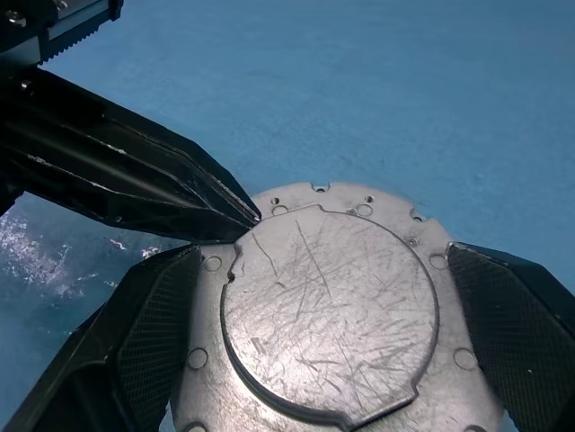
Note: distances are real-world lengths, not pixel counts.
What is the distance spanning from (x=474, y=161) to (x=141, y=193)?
166 mm

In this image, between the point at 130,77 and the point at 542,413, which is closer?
the point at 542,413

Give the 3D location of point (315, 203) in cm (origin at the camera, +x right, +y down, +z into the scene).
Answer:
(1.0, -0.4, 10.9)

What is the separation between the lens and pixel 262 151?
8.06 inches

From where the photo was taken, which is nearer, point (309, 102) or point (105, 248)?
point (105, 248)

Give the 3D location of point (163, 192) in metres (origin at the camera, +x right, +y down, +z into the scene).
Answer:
(-0.032, -0.007, 0.095)

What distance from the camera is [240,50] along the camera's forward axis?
0.280m

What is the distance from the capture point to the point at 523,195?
0.170 metres

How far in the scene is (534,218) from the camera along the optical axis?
0.532 ft

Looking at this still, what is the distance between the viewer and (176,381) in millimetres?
80

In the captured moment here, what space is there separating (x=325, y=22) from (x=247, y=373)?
0.960 ft

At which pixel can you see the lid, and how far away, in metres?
(327, 315), 0.084 metres

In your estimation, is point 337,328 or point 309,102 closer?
point 337,328

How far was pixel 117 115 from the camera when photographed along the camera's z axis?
98 mm

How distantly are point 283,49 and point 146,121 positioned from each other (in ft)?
0.670

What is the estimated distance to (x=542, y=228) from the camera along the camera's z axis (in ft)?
0.521

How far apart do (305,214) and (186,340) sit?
0.046 meters

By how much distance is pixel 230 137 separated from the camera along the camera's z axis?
0.216 metres
